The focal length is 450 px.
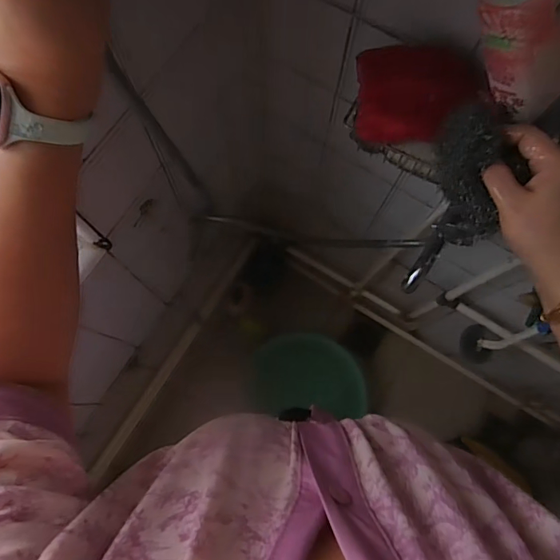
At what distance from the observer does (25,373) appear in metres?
0.309

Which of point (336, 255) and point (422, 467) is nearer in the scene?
point (422, 467)

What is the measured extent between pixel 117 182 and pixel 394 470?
489mm

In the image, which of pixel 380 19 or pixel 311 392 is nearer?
pixel 380 19

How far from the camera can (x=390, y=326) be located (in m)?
1.567

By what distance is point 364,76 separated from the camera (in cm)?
52.6

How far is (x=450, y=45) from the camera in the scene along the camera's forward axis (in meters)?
0.527

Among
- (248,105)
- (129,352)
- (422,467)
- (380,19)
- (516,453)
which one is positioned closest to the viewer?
(422,467)

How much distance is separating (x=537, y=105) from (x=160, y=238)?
0.646 meters

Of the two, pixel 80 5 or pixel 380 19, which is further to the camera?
pixel 380 19

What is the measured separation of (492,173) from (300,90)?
45.1 cm

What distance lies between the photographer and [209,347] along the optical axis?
4.533 ft

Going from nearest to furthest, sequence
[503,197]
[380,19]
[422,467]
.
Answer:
[422,467] < [503,197] < [380,19]

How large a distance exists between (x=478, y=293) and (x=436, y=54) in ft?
2.146

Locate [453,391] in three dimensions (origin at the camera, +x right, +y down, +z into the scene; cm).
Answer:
(61.1, 39.7, 158.8)

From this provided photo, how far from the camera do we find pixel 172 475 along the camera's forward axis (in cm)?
30.8

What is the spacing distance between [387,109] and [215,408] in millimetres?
1105

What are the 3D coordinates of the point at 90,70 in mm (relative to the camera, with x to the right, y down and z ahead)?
(-106, -116, 248)

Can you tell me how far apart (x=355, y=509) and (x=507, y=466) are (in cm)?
147.7

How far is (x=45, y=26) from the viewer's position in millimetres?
218

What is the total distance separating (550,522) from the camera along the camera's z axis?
283 mm

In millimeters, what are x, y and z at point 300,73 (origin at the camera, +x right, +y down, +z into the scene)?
(32, -325, 708)

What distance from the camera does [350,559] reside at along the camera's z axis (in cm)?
23.8
